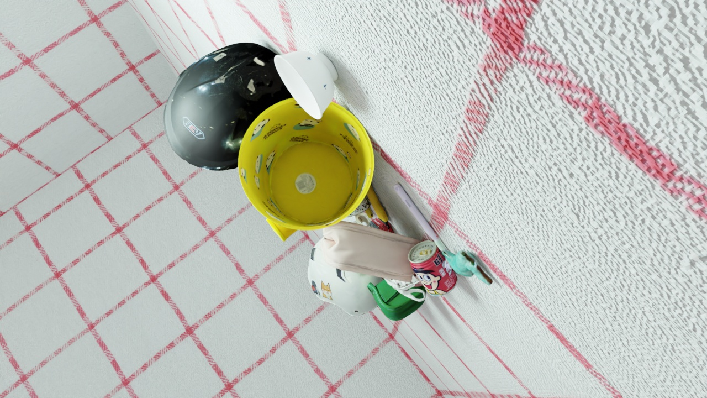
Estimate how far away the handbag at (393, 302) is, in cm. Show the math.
Opposite edges: (367, 285), (426, 294)
Actual size across the line of sight ≈ 15.2 cm
Size in the image = sqrt((426 - 367)^2 + (294 - 285)^2) = 60 px
Focal length ≈ 510 px
Distance from the camera = focal length * actual size / size in the image = 510 * 15.2 / 60 = 129.2 cm
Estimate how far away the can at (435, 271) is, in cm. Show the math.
Opposite edges: (416, 244), (448, 292)
Actual size across the line of sight ≈ 11.1 cm
Size in the image = sqrt((448 - 416)^2 + (292 - 244)^2) = 58 px
Distance from the camera = focal length * actual size / size in the image = 510 * 11.1 / 58 = 97.6 cm
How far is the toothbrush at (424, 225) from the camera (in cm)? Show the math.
Opposite edges: (394, 184), (447, 256)
Actual size across the line of sight ≈ 16.2 cm
Size in the image = sqrt((447 - 394)^2 + (256 - 184)^2) = 89 px
Distance from the camera = focal length * actual size / size in the image = 510 * 16.2 / 89 = 92.8 cm
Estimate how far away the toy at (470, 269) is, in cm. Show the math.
Opposite edges: (442, 252), (492, 282)
Actual size across the line of sight ≈ 9.9 cm
Size in the image = sqrt((492 - 442)^2 + (282 - 252)^2) = 58 px
Distance from the camera = focal length * actual size / size in the image = 510 * 9.9 / 58 = 87.1 cm
